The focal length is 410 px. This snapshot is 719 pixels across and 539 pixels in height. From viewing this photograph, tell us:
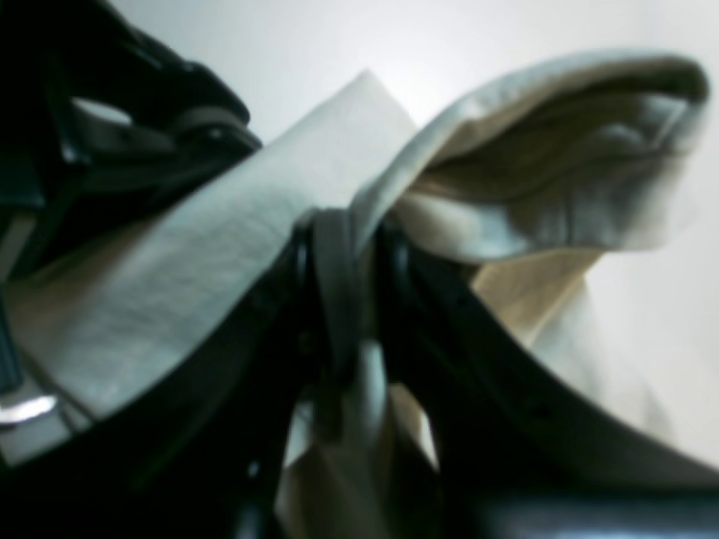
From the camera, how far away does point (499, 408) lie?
57 mm

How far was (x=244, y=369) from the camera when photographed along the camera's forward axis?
0.066 meters

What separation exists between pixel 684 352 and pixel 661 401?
0.096 ft

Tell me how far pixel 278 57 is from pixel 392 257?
13.6 centimetres

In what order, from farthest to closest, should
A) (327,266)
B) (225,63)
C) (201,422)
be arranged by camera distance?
(225,63) > (327,266) > (201,422)

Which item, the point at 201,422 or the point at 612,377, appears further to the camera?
the point at 612,377

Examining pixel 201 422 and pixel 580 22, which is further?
pixel 580 22

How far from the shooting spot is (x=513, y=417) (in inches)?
2.16

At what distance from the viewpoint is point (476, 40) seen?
0.673 feet

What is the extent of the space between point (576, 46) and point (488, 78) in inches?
2.20

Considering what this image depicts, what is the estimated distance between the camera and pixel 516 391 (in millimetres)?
60

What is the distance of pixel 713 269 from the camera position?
0.224m

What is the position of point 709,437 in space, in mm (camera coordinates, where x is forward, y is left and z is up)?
(215, -186, -90)

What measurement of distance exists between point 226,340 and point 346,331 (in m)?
0.031

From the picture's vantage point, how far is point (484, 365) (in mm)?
65

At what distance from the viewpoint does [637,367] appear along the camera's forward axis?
0.209m

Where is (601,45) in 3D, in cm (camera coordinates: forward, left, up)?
(21.9, -13.1, 12.1)
